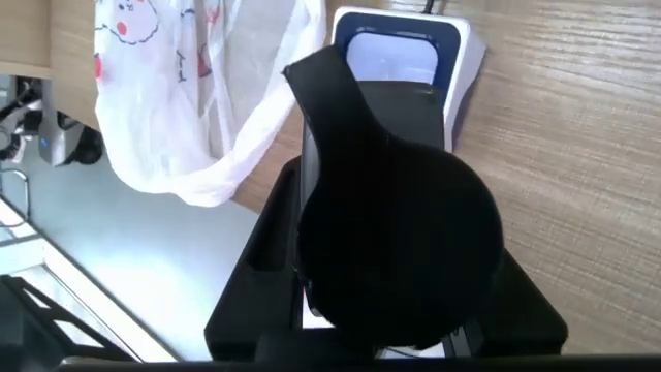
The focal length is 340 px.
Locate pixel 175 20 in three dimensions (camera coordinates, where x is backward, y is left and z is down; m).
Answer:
(-0.353, 0.163, -0.172)

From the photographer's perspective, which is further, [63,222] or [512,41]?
[63,222]

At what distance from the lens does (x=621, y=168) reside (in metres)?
0.210

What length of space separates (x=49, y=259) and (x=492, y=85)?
2.869 meters

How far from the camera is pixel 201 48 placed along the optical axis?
14.53 inches

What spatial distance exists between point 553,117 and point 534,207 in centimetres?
6.2

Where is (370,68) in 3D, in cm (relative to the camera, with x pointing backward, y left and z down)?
(-22.0, -2.6, -7.5)

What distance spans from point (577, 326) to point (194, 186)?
0.328m

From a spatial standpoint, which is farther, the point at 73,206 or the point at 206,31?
the point at 73,206

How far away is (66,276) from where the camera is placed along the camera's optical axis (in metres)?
2.131

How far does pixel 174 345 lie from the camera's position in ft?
5.449

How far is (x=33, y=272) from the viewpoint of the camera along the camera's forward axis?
2.258 meters

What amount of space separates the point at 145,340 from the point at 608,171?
2.089m

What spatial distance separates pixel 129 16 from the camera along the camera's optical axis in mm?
326

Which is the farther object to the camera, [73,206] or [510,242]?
[73,206]

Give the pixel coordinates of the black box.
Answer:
(410,112)

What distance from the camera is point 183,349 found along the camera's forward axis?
5.343 ft

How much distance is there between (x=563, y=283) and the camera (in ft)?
0.760
